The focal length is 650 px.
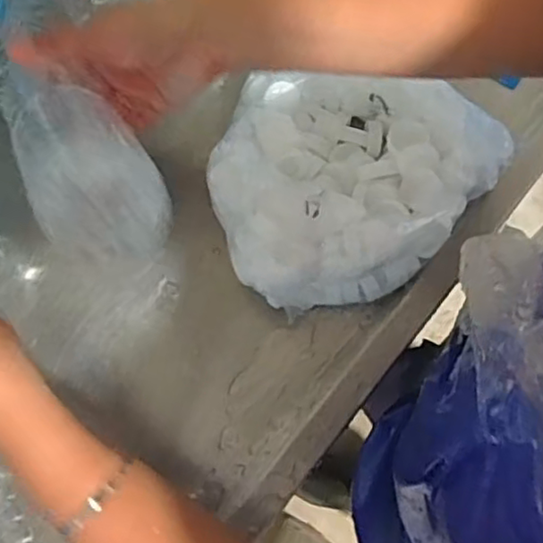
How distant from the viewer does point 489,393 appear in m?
0.27

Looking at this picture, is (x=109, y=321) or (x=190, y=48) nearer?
(x=190, y=48)

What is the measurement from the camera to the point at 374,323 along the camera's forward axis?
1.646 ft

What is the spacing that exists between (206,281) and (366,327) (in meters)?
0.13

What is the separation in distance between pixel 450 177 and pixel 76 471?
0.32 meters

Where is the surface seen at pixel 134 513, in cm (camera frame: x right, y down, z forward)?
(-7.0, 12.3, 34.5)

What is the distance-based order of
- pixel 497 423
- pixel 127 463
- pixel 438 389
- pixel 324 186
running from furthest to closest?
1. pixel 324 186
2. pixel 438 389
3. pixel 127 463
4. pixel 497 423

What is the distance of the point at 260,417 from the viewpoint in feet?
1.58

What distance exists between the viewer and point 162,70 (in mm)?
405

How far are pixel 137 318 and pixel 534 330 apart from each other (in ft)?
1.09

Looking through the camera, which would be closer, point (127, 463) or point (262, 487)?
point (127, 463)

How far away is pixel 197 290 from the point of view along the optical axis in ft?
1.69

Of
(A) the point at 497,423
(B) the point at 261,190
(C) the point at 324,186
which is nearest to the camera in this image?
(A) the point at 497,423

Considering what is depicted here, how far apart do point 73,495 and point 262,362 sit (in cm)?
18.5

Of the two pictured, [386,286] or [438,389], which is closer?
[438,389]

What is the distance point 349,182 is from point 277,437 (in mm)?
196

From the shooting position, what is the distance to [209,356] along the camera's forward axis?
50.0 centimetres

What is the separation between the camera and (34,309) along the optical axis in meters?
0.51

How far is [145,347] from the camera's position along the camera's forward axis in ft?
1.67

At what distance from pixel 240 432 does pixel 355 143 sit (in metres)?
0.24

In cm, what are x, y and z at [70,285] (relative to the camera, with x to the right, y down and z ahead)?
(-15.6, 1.0, 51.3)

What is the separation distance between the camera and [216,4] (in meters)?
0.37

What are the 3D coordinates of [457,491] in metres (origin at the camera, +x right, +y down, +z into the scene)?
(0.083, 0.097, 0.296)
